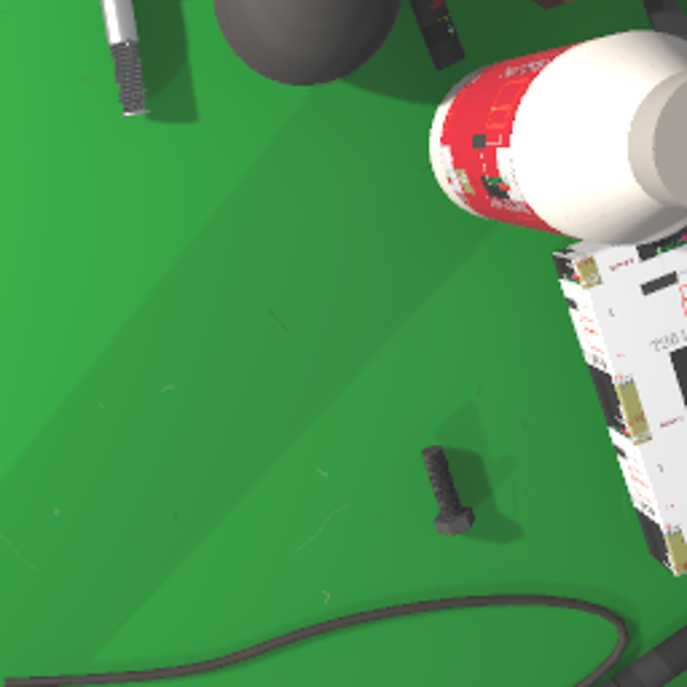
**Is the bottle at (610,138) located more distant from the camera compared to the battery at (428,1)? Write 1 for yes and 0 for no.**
0

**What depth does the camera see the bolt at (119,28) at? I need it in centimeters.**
35.0

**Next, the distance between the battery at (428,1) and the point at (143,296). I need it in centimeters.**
13.2

